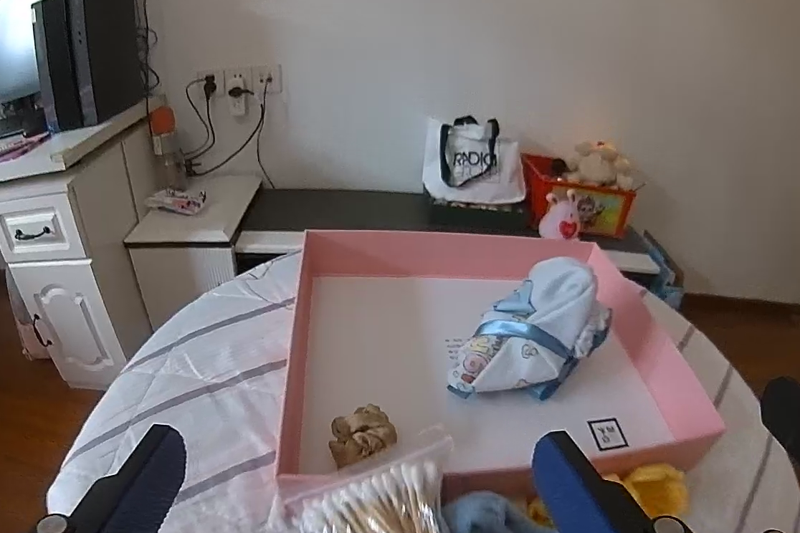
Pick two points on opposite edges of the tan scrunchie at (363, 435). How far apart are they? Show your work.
True size ≈ 4.0 cm
Edges: (328, 448), (390, 421)
Size in pixels = √((390 - 328)² + (448 - 421)²) = 68 px
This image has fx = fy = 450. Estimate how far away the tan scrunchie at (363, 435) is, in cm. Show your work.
Depth = focal length · true size / size in pixels = 450 · 4.0 / 68 = 26.5 cm
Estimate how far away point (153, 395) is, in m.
0.31
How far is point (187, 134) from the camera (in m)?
1.26
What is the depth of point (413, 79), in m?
1.19
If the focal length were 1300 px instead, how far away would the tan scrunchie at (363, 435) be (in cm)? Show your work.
Depth = focal length · true size / size in pixels = 1300 · 4.0 / 68 = 76.5 cm
